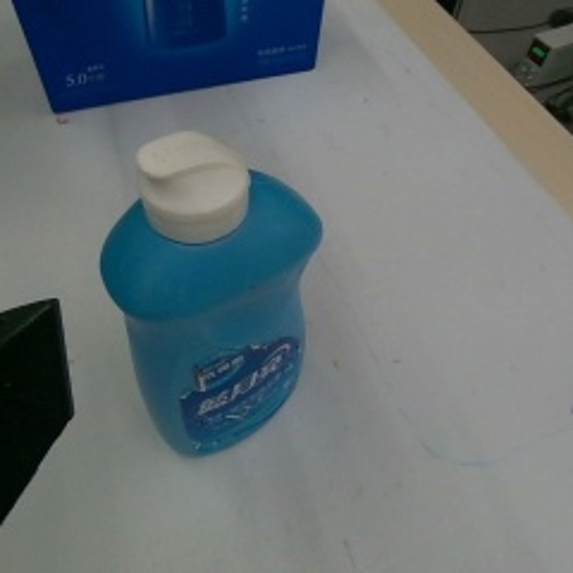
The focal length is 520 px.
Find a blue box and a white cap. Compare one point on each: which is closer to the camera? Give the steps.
Blue box: at (120, 51), depth: about 42.2 cm
White cap: at (194, 175), depth: about 14.5 cm
Comparison: 14.5 < 42.2
Answer: white cap
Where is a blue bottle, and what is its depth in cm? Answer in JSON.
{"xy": [208, 247], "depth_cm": 16.1}
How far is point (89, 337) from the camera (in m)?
0.331
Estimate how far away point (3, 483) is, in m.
0.074
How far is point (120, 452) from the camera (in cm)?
29.1
